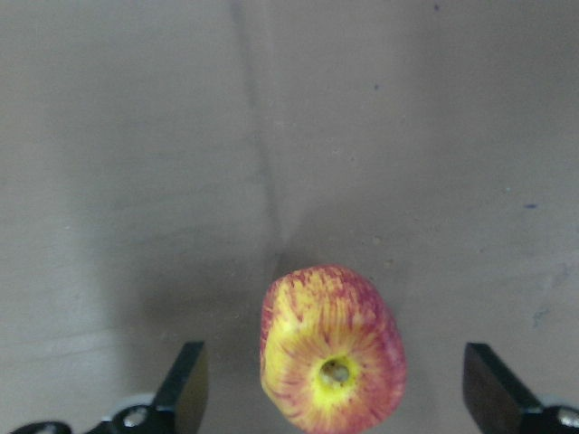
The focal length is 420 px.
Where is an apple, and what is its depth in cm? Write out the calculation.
Pixel: (332, 361)
Edge pixels: (261, 349), (403, 349)
Size in pixels = 403 − 261 = 142 px
Physical size ≈ 5.6 cm
Distance from the camera = focal length × physical size ÷ size in pixels = 420 × 5.6 ÷ 142 = 16.6 cm
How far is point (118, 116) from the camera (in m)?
0.202
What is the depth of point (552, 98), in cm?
20.9
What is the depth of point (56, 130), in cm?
20.2
